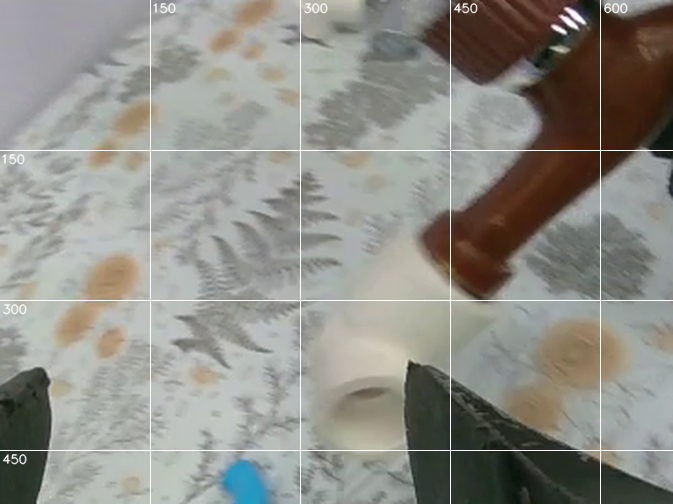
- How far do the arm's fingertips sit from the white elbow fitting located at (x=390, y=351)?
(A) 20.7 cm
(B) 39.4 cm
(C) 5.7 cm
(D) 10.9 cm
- C
